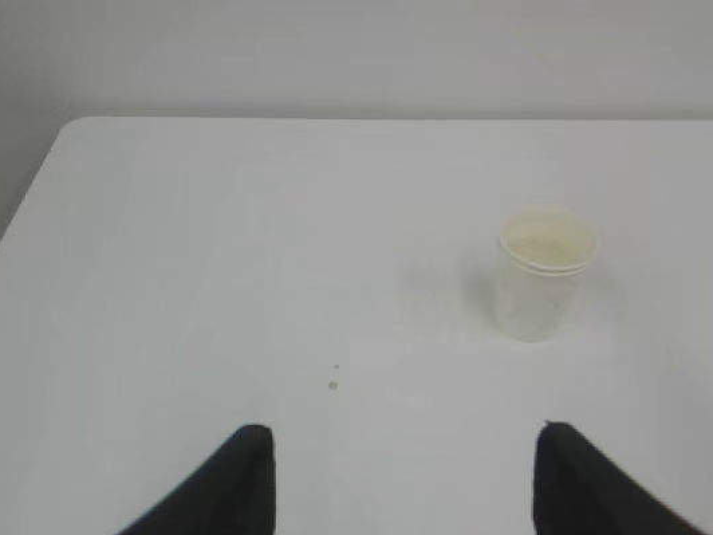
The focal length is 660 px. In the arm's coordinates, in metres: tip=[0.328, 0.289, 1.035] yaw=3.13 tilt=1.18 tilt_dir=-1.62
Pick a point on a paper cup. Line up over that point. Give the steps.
Paper cup: at (543, 275)
Spot straight below the gripper: below the image
Offset right in the image ≈ 0.119 m
Offset up in the image ≈ 0.284 m
Image right, in the arm's axes = (cos(yaw), sin(yaw)) = (cos(3.13), sin(3.13)) = (-1.000, 0.012)
Image up, in the arm's axes = (-sin(yaw), cos(yaw)) = (-0.012, -1.000)
Move = offset right × image right + offset up × image up = 0.119 × (-1.000, 0.012) + 0.284 × (-0.012, -1.000) = (-0.122, -0.283) m
New position = tip + move = (0.328, 0.289) + (-0.122, -0.283) = (0.206, 0.006) m
Distance to move = √((-0.122)² + (-0.283)²) = 0.308 m
Lined up to begin with (within 0.02 m)? 0.308 ≥ 0.02, so no
